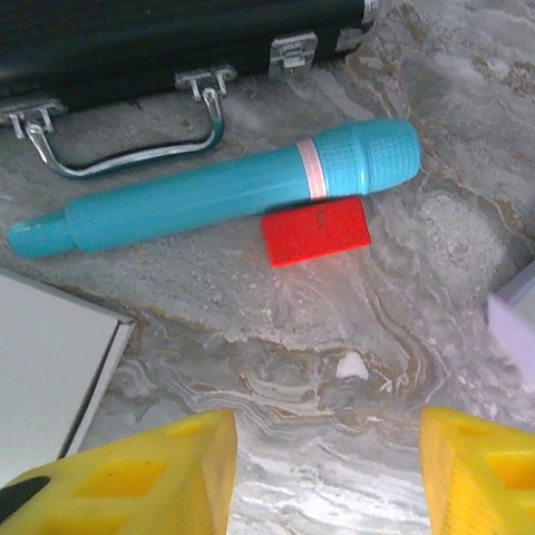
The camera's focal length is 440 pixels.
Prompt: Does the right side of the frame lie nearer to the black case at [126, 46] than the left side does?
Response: no

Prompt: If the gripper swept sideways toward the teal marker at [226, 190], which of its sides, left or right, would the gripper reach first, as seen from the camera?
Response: right

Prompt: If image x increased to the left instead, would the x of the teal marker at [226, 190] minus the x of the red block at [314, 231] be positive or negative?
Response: positive

